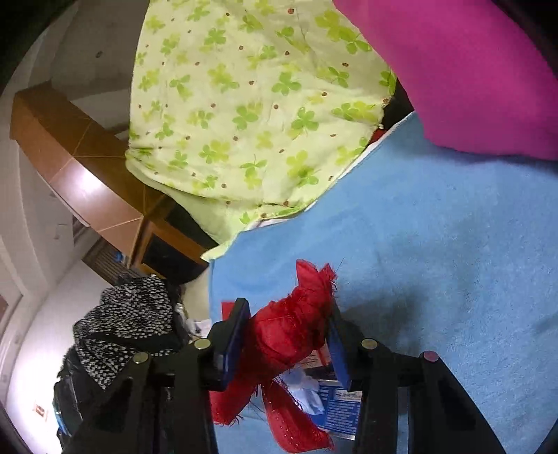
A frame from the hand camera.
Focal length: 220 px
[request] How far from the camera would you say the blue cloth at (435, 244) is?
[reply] 19.9 cm
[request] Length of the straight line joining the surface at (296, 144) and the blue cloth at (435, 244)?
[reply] 58.7 cm
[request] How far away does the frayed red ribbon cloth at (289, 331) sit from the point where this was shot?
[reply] 10.4 cm
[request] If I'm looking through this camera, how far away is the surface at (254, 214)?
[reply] 77.8 cm
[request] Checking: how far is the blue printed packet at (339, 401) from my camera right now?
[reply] 14.6 cm
